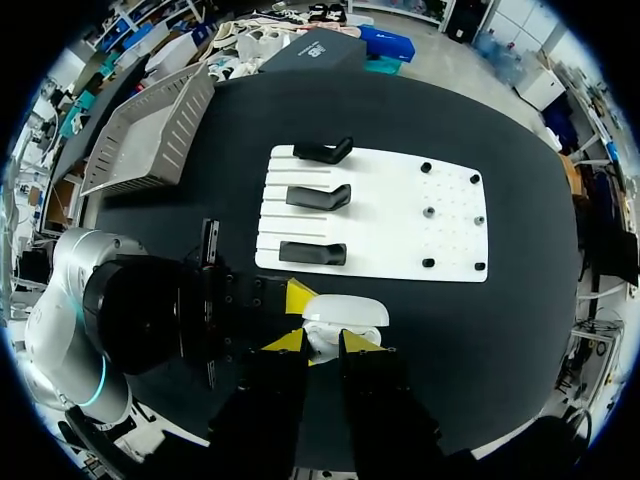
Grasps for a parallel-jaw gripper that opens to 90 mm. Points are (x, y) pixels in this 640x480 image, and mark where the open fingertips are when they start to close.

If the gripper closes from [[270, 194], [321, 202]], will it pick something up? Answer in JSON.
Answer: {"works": false, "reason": "finger_hits_object"}

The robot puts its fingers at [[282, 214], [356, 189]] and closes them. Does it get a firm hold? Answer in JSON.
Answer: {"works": true}

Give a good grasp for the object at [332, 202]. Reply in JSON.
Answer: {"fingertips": [[317, 220], [320, 184]]}

